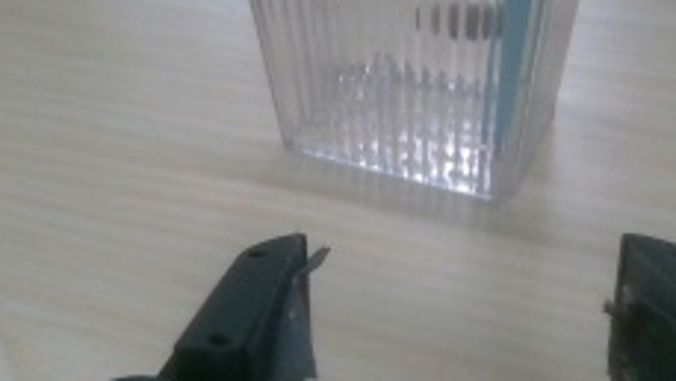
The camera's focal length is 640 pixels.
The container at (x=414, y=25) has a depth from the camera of 202 mm.
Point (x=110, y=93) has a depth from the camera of 317 mm.
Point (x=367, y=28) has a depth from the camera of 212 mm.
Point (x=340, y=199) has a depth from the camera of 244 mm.
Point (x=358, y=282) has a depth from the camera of 211 mm.
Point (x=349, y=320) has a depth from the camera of 199 mm.
